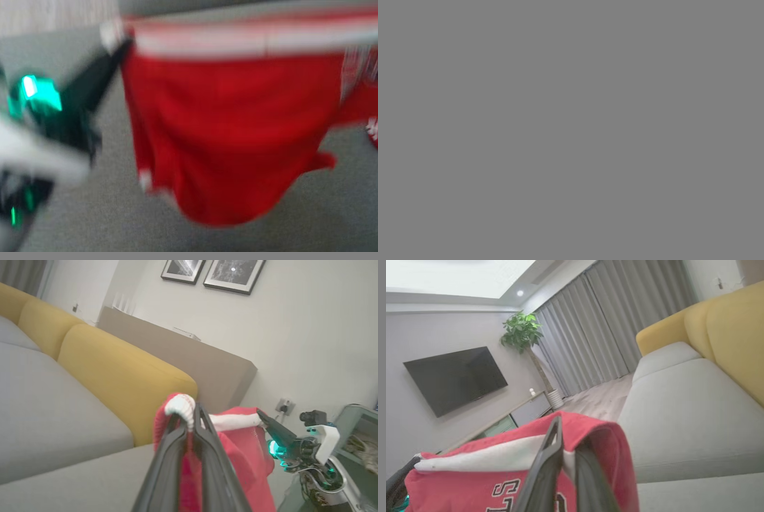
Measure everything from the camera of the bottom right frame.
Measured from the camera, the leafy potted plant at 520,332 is 11.0 feet away.
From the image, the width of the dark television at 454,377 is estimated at 2.4 feet.
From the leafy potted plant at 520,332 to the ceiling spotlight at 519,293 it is 3.1 feet.
